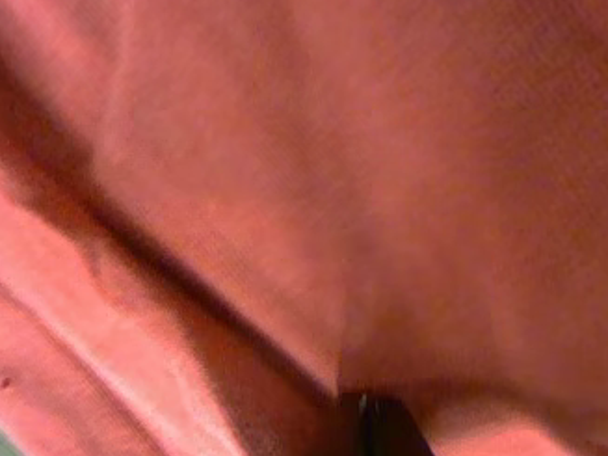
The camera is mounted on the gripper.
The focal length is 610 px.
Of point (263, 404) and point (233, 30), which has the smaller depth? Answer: point (233, 30)
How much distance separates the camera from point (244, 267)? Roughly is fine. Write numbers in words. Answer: nine centimetres
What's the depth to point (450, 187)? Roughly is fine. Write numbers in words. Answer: seven centimetres
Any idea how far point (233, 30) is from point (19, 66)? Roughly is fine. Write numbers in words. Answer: four centimetres
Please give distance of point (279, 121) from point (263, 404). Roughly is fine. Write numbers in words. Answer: five centimetres
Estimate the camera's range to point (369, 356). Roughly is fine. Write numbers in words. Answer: nine centimetres
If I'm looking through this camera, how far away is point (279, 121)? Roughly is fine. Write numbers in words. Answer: eight centimetres
